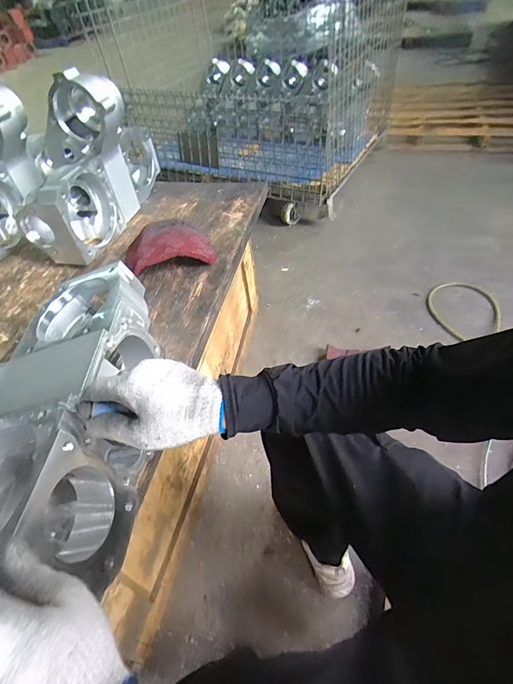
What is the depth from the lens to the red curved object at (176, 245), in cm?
85.2
